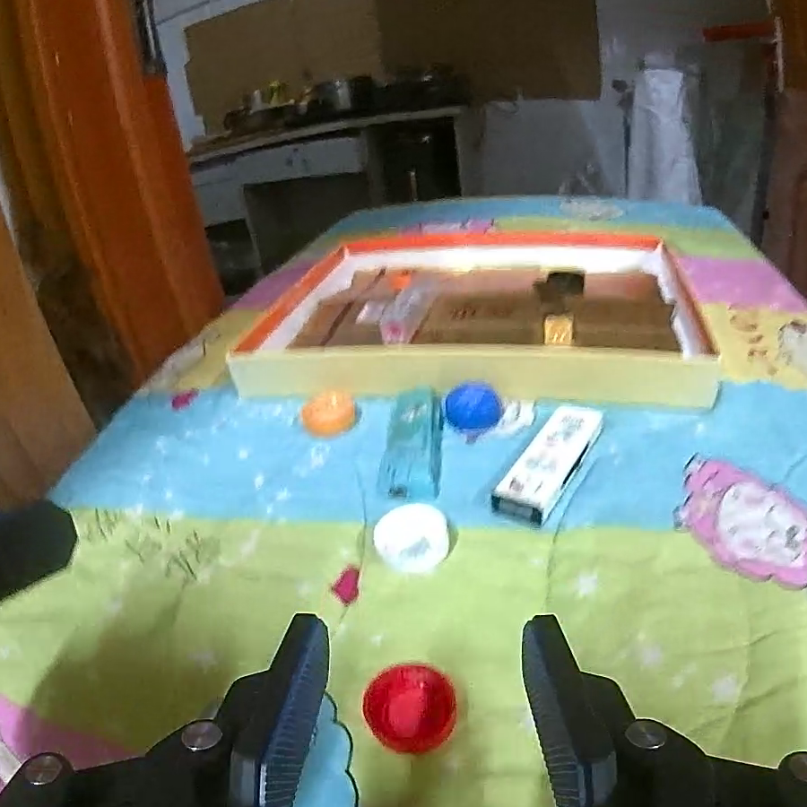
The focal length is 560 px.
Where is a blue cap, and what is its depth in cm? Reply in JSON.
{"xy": [472, 407], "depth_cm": 29.2}
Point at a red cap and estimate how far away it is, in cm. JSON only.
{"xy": [412, 707], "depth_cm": 17.8}
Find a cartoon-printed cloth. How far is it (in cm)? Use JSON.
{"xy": [760, 560], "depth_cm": 20.4}
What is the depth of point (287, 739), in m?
0.08
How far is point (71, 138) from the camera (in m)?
0.29
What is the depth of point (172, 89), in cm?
193.5
